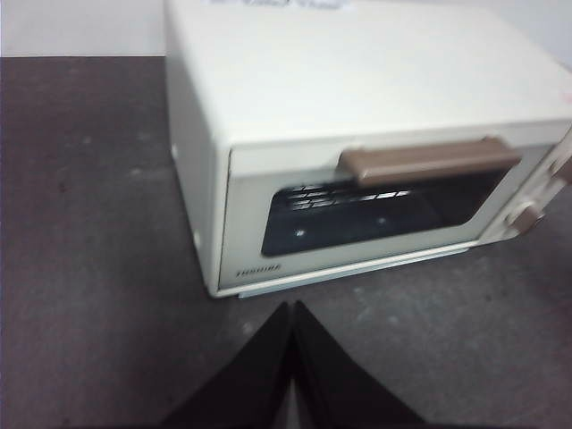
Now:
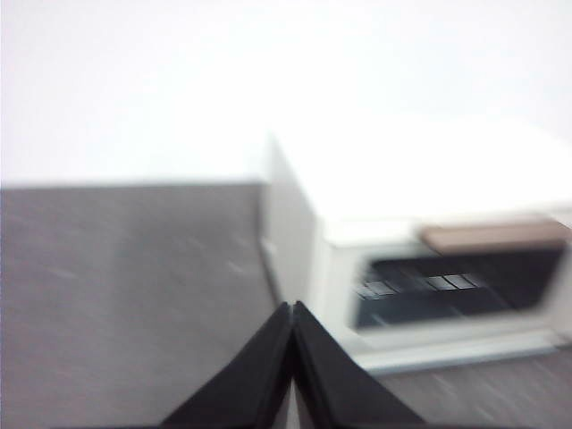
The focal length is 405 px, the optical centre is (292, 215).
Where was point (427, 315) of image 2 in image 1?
[350, 241]
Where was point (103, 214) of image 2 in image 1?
out of view
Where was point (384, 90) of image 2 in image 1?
out of view
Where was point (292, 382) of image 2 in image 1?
on the gripper
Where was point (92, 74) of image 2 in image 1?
out of view
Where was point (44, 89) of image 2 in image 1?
out of view
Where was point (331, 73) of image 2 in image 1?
out of view
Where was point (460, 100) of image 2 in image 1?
out of view
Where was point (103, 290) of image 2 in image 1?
out of view
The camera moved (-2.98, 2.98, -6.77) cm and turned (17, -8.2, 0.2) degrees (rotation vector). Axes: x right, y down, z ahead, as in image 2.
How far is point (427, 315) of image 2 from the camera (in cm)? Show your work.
Same point in image 1: (350, 241)
Lens distortion: small
With the camera's turn undone = (350, 241) rotated by (-17, 8.2, -0.2) degrees = (418, 371)
Parallax in y = 371 - 315 = 56 px
Pixels from centre = 371 - 215 = 156 px
Depth = (focal length * move down - pixels from centre * move ahead) / parallax = (405 * 2.98 - 156 * (-6.77)) / 56 = (1206.9 - (-1056.12)) / 56 = 2263.02 / 56 = 40.4 cm
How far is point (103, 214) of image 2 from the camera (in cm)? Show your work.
Same point in image 1: out of view, so can't triangulate
Depth ~ 64.0 cm
